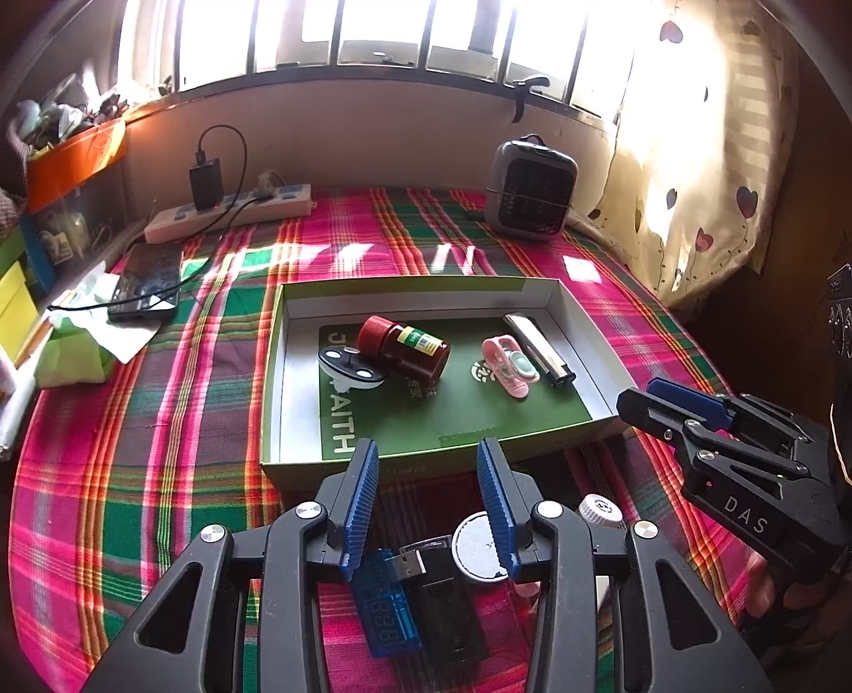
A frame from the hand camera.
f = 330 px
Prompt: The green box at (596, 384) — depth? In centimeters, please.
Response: around 24.5 centimeters

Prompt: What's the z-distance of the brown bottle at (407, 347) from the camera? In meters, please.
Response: around 0.206 meters

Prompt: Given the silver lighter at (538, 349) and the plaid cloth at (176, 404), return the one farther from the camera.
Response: the silver lighter

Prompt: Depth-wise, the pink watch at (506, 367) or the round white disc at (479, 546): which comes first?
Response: the round white disc

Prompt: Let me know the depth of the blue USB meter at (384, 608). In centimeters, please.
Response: around 11.4 centimeters

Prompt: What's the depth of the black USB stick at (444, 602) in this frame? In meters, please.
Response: around 0.116 meters

